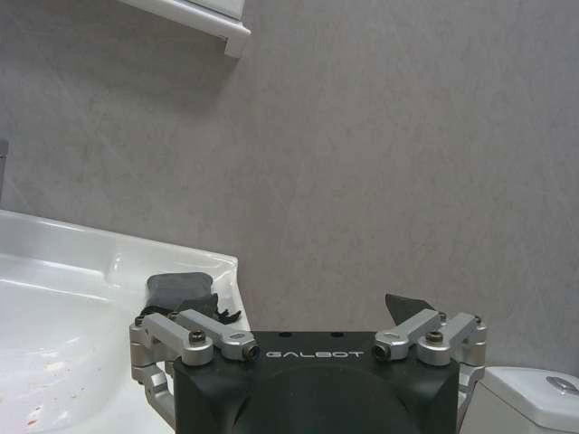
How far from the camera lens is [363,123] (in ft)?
2.328

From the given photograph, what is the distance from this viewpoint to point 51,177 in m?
0.595

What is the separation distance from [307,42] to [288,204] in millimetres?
311

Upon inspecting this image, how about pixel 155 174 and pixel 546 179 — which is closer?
pixel 155 174

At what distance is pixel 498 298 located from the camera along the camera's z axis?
860 mm

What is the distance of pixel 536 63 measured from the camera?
785mm

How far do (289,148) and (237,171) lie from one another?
0.366 feet

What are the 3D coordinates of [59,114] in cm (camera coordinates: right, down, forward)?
(-37.7, -17.6, 58.2)

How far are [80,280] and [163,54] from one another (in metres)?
0.408

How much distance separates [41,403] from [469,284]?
33.40 inches

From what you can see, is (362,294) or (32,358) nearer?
(32,358)

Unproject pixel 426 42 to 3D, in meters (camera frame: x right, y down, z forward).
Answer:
(0.294, -0.365, 0.714)

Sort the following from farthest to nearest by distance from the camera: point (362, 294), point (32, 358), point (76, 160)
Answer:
point (362, 294) > point (76, 160) > point (32, 358)

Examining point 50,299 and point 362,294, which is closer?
point 50,299

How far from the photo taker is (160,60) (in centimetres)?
60.5

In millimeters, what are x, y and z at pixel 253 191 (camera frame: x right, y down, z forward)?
(-59, -54, 683)

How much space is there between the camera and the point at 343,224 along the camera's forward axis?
73.6 centimetres

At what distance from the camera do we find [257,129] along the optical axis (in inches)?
26.14

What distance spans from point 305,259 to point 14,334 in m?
0.496

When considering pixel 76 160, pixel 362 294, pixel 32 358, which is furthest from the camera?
pixel 362 294

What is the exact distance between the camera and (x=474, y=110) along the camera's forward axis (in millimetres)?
766

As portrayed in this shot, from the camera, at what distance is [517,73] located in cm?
77.7

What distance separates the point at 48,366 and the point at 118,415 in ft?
0.784
